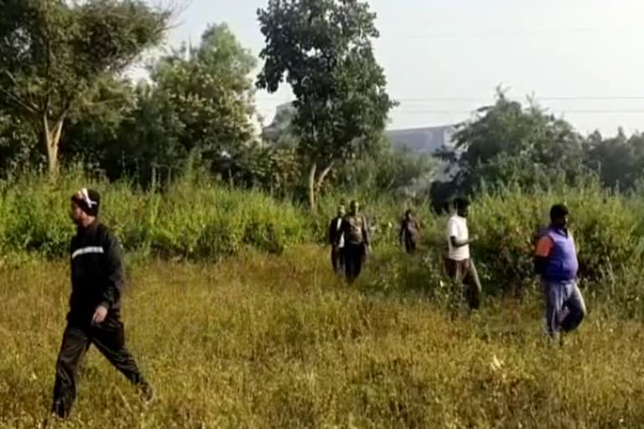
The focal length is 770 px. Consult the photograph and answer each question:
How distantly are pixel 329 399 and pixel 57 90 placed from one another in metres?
17.8

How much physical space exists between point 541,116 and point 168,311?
119ft

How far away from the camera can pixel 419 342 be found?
24.8 feet

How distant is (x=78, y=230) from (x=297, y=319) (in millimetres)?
3806

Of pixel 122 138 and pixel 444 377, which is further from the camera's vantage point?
pixel 122 138

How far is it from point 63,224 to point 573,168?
24.1 m

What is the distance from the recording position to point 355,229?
13.3 metres

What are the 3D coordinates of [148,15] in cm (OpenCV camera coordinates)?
(-490, -563, 2189)

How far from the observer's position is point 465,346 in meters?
7.17

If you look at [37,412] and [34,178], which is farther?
[34,178]

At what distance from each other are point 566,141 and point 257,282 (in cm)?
3250

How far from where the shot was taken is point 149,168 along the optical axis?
30.8 meters

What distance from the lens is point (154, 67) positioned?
103ft

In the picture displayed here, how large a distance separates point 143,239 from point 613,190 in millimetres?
10371

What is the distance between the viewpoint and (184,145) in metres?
32.4

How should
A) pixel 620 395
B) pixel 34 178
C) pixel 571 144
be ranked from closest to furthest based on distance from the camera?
pixel 620 395 → pixel 34 178 → pixel 571 144

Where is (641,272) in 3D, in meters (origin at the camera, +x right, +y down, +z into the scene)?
(4.52, 0.82, 10.92)

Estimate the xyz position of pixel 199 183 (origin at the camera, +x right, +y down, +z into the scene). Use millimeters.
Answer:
(-3647, -915, 23125)

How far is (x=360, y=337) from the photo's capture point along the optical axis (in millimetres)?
8211

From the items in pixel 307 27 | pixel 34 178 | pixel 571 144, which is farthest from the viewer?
pixel 571 144

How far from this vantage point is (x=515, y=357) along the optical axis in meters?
6.70

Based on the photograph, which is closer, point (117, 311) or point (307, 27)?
point (117, 311)

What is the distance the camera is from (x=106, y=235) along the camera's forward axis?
5812 millimetres
